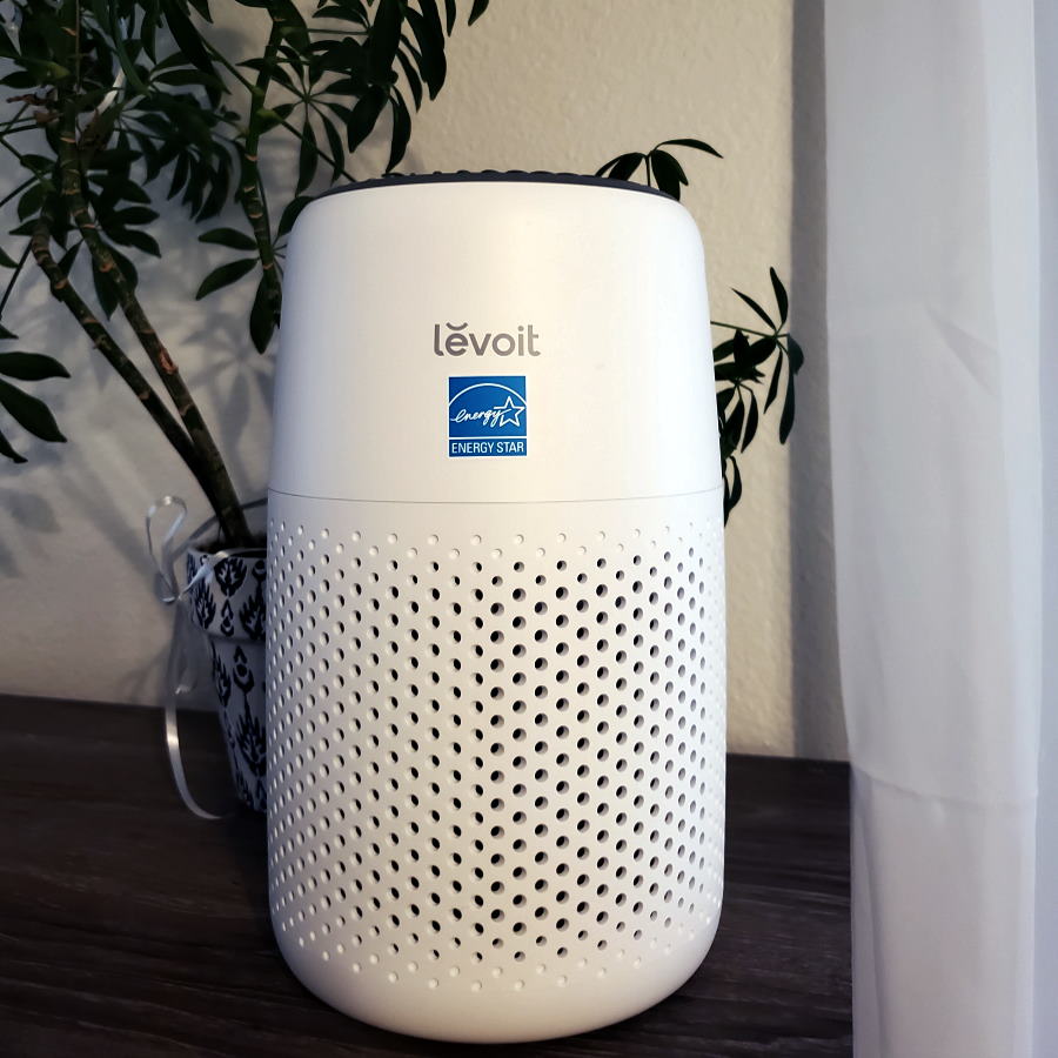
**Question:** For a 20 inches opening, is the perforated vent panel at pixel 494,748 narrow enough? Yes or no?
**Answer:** yes

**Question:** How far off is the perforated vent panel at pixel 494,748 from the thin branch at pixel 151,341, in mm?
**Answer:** 347

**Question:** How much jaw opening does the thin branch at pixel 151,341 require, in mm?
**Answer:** 11

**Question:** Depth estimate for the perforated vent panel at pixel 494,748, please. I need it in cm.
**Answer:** 69.5

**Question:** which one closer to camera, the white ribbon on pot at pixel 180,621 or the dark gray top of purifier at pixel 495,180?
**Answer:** dark gray top of purifier

